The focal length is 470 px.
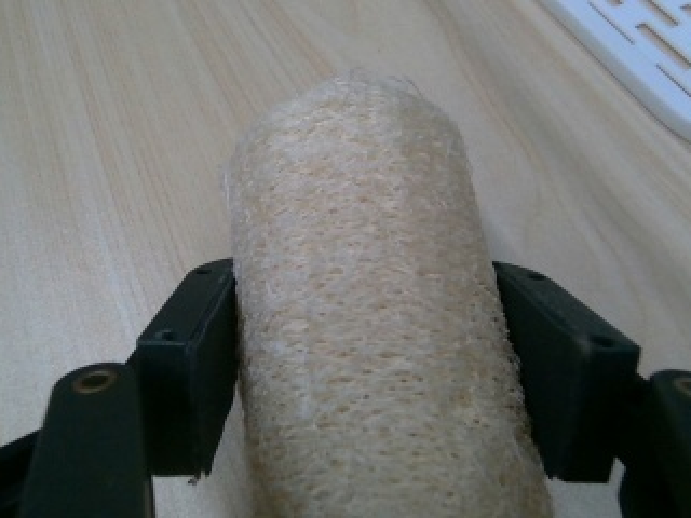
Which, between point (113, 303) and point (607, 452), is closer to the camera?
point (607, 452)

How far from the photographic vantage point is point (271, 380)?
70 millimetres

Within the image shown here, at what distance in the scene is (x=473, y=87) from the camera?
147 mm

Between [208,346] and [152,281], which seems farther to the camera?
[152,281]

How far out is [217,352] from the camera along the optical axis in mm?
76

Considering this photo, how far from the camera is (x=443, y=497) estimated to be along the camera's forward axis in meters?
0.061

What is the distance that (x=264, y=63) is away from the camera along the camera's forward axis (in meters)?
0.150

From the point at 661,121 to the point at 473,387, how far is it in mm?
120

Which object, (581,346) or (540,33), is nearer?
(581,346)

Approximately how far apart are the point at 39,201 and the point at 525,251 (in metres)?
0.134

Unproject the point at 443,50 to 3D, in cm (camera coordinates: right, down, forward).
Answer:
(3.2, -6.7, 15.4)

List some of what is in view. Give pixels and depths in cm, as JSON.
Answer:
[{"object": "pale tan loofah sponge", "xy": [368, 314], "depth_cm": 7.0}]

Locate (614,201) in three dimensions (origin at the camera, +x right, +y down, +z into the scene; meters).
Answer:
(0.073, -0.016, 0.132)

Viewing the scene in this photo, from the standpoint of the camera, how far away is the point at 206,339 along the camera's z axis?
70 mm

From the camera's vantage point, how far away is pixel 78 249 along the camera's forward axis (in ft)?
0.400

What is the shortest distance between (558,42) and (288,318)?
0.139 meters

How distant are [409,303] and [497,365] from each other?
0.059 ft

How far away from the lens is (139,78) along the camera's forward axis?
5.79 inches
